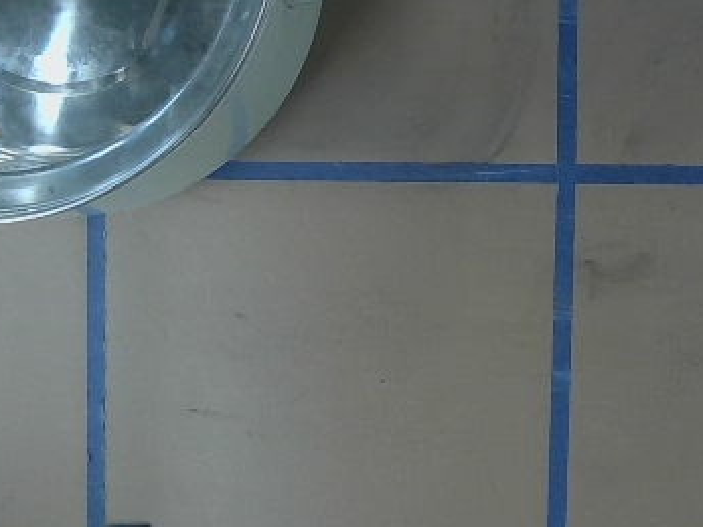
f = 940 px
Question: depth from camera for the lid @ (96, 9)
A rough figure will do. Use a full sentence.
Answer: In camera coordinates, the lid @ (96, 9) has a depth of 43 cm.

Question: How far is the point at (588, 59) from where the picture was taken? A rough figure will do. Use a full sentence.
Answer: Seen from the camera, the point at (588, 59) lies at a depth of 46 cm.

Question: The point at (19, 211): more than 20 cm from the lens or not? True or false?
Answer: true

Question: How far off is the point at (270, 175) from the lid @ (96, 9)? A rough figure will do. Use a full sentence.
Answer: In the real scene, the lid @ (96, 9) and the point at (270, 175) are separated by 12 cm, point to point.

